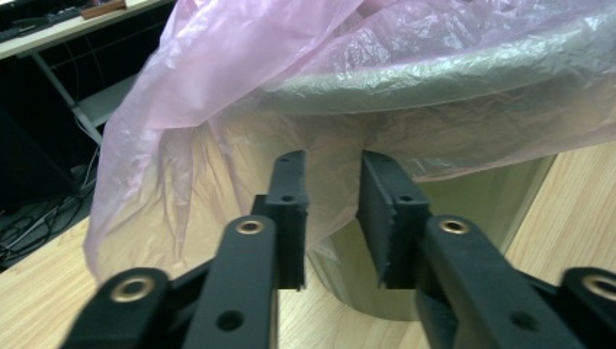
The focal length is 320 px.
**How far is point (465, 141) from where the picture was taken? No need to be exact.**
10cm

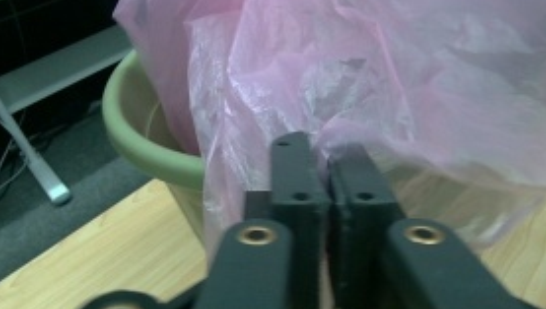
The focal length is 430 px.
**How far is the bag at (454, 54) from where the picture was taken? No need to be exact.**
12cm

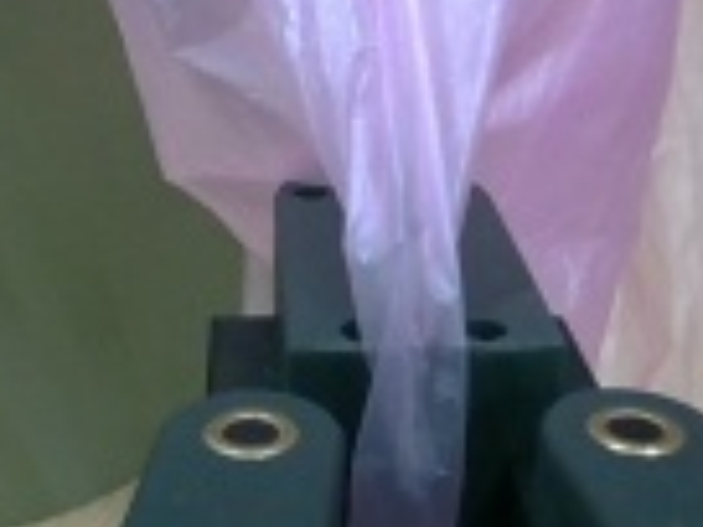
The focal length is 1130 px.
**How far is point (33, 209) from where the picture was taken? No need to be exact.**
19cm

